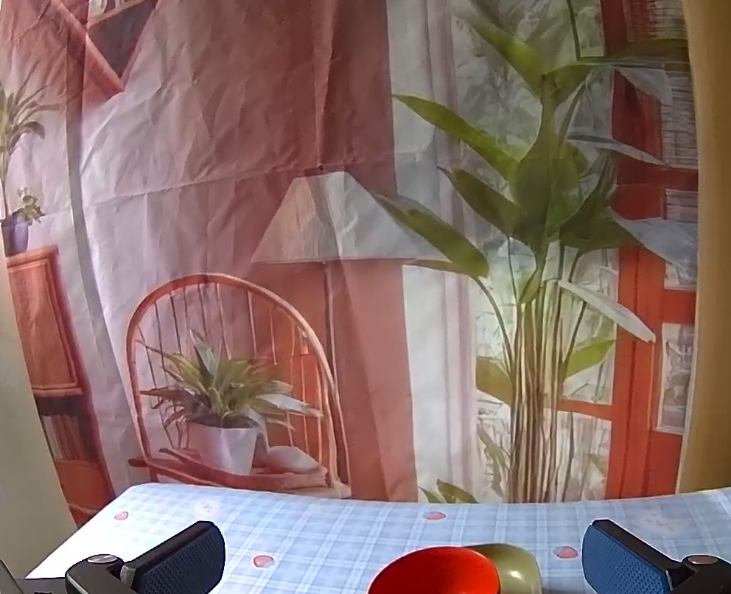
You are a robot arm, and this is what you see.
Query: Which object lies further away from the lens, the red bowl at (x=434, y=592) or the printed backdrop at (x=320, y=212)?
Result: printed backdrop
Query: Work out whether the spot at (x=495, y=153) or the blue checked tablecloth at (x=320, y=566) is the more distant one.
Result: spot at (x=495, y=153)
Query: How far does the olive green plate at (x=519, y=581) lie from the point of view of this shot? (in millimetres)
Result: 477
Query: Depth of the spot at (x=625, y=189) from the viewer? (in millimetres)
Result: 630
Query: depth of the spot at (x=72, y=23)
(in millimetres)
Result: 854
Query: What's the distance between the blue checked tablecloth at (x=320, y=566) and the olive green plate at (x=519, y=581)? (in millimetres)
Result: 234
